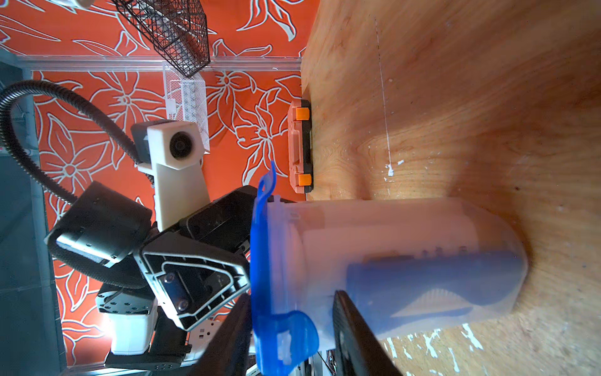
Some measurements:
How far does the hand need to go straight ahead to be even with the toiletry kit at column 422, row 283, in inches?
0.4 in.

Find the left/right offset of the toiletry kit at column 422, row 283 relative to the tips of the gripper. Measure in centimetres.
6.3 cm right.

